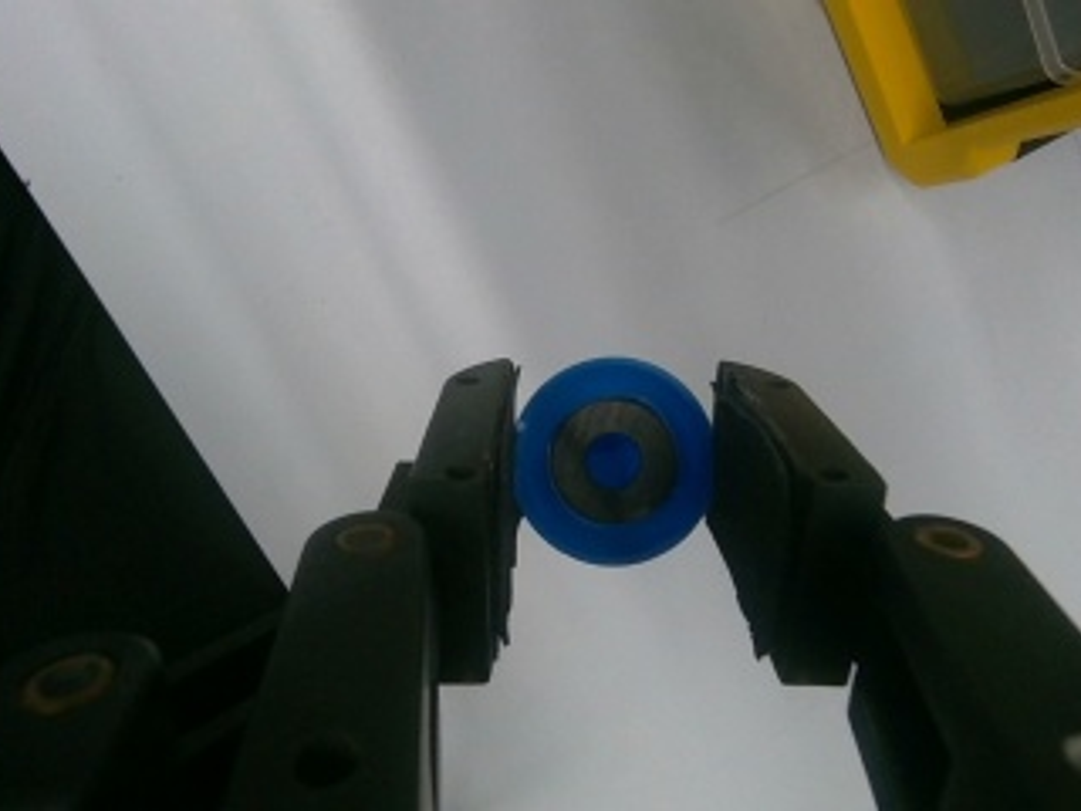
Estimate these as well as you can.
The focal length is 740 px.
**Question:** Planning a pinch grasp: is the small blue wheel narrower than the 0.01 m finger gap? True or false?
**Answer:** false

